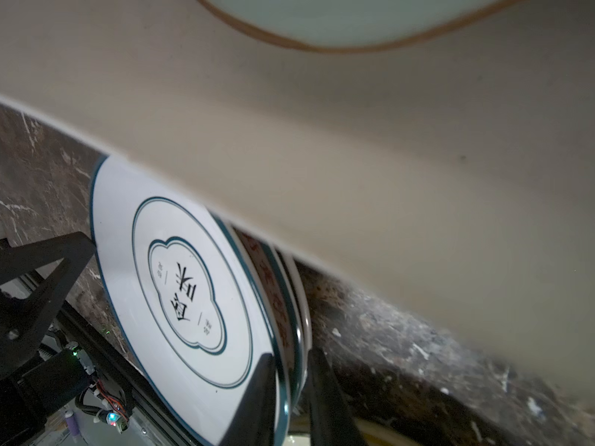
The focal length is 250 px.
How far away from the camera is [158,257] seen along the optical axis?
15.5 cm

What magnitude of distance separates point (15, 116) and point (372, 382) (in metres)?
0.39

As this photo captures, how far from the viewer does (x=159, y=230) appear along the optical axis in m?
0.14

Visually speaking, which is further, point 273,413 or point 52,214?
point 52,214

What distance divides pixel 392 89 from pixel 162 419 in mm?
405

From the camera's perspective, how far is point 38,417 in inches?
11.85

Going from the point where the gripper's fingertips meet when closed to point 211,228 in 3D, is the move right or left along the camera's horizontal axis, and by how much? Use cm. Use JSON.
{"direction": "left", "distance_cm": 3.8}

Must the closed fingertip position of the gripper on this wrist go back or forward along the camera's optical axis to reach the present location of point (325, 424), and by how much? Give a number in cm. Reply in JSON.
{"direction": "back", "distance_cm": 3.3}

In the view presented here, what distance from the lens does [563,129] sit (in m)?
0.07

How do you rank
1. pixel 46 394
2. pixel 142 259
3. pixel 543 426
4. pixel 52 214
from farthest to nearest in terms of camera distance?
pixel 46 394
pixel 52 214
pixel 142 259
pixel 543 426

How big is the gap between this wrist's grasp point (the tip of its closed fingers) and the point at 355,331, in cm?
4.5

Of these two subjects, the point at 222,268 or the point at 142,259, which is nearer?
the point at 222,268

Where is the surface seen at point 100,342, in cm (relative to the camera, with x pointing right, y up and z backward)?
(-27.2, -15.4, -33.9)

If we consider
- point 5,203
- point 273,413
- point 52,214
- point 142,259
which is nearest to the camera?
point 273,413

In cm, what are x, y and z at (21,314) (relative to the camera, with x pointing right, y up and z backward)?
(-18.7, -5.8, -16.5)

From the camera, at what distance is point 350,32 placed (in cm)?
8.4

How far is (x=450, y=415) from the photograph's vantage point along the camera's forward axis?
0.12 metres

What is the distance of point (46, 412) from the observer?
0.31 metres

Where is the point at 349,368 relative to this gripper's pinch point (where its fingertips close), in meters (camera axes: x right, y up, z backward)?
(0.031, -0.024, -0.041)

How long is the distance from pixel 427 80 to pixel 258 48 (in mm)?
66

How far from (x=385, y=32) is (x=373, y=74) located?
1.1 cm

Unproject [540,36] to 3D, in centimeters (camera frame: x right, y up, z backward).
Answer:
(6.3, 4.5, -6.5)

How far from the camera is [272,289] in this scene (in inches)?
4.05

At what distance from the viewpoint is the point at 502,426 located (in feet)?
0.35

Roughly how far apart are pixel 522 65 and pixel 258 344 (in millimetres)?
137

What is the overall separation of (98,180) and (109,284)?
8.5 centimetres
